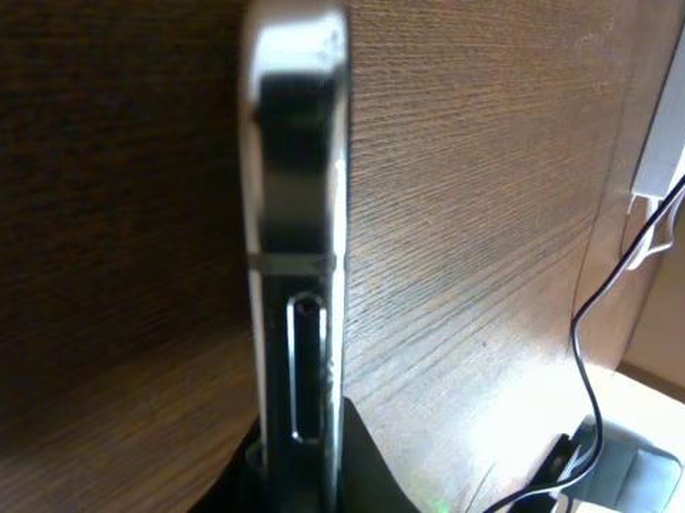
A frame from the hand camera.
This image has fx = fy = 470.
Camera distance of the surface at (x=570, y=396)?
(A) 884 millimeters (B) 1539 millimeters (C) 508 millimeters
C
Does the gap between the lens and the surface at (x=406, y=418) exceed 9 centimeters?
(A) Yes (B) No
A
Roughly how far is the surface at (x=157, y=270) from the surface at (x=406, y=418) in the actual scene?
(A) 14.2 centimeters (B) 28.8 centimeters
A
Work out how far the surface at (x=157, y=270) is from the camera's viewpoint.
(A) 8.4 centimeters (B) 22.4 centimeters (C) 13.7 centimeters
A
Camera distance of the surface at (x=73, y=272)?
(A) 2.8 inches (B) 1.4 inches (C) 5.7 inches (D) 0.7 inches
A
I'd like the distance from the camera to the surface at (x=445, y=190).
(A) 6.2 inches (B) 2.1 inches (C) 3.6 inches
A
